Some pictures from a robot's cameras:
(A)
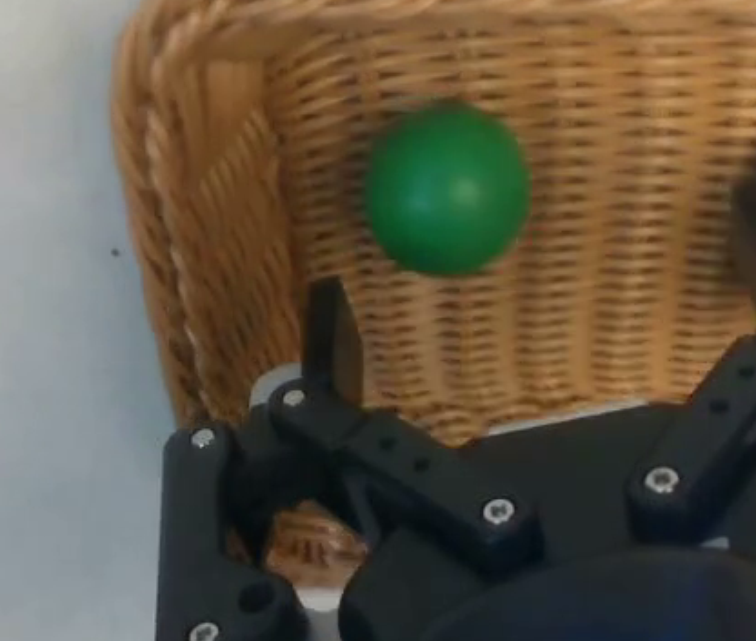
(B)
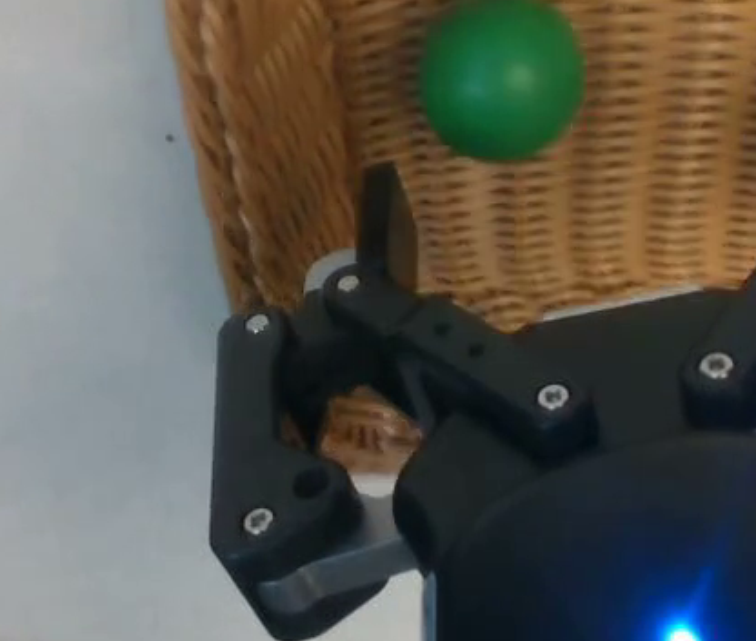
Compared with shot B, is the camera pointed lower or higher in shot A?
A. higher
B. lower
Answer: A
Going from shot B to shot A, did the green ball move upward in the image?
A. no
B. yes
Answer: A
